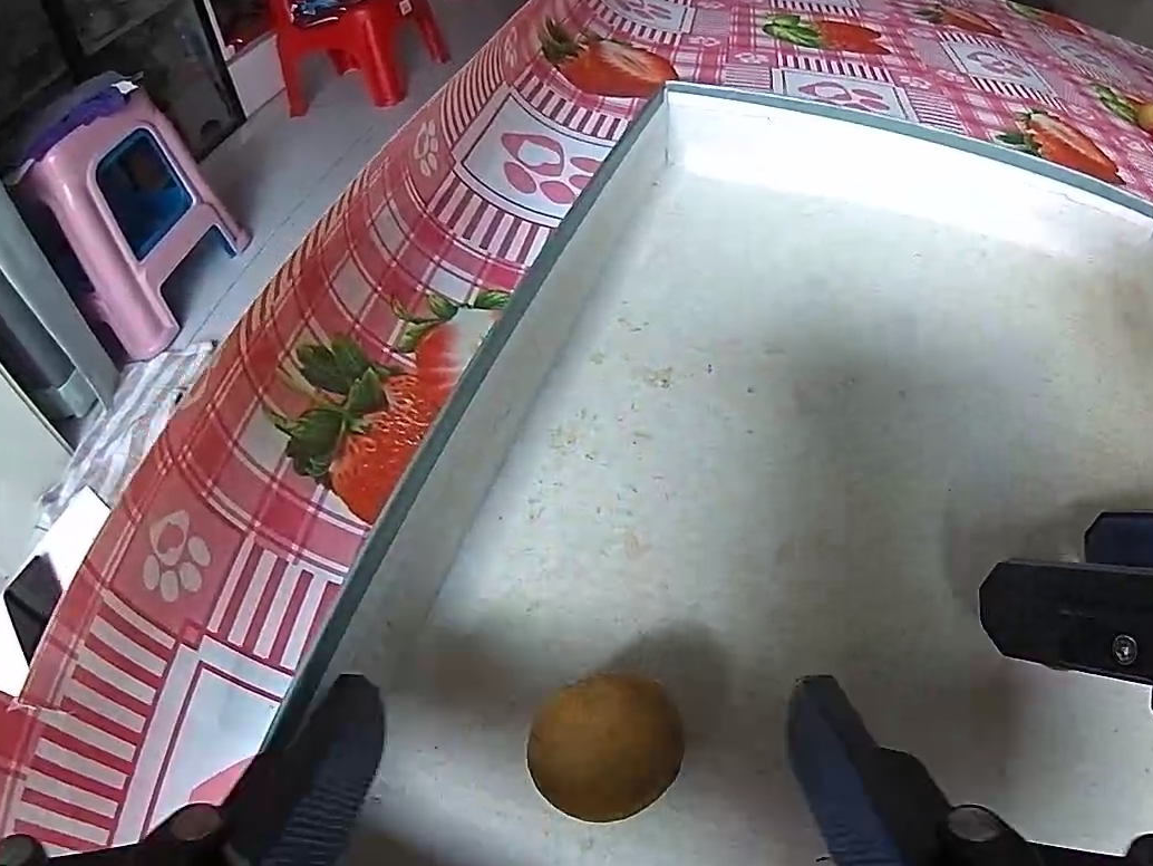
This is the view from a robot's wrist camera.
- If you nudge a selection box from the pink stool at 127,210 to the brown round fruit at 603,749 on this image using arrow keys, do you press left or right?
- right
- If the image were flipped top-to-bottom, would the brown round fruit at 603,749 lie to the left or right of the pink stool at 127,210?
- right
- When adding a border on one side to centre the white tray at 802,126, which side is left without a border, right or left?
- left
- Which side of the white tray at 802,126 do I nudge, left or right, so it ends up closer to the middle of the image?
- right
